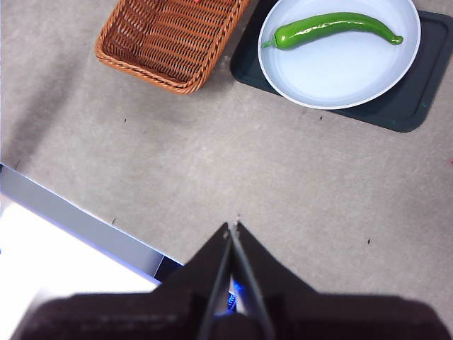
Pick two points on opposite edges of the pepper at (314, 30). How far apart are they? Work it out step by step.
Physical span ≈ 14.2 cm
Endpoints: (275, 32), (388, 27)
Span in pixels = √((388 − 275)² + (32 − 27)²) = 113 px
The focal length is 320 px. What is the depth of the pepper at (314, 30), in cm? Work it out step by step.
Distance = focal length × physical span ÷ span in pixels = 320 × 14.2 ÷ 113 = 40.2 cm
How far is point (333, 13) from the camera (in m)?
0.41
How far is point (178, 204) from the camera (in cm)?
44.9
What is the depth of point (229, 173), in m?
0.44
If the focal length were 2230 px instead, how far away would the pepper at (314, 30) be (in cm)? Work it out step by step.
Distance = focal length × physical span ÷ span in pixels = 2230 × 14.2 ÷ 113 = 280.2 cm
